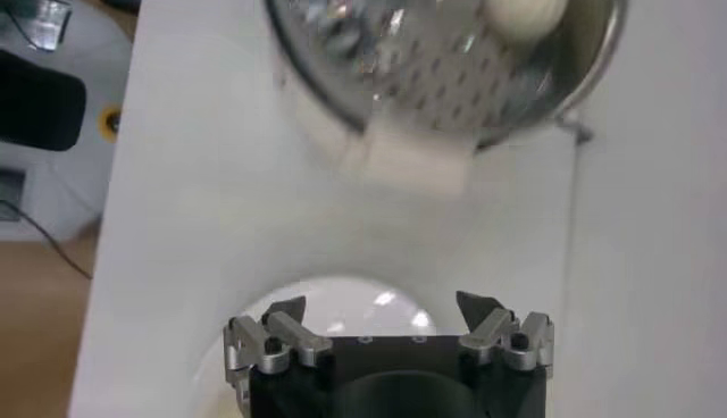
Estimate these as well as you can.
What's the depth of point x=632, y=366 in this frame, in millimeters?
542 millimeters
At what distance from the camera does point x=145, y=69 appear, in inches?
16.3 inches
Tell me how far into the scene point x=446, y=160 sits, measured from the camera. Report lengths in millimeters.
279 millimeters
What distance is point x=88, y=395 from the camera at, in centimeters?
38.6 centimeters
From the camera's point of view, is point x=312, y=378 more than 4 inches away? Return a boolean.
true
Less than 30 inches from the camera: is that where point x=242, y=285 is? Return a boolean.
true
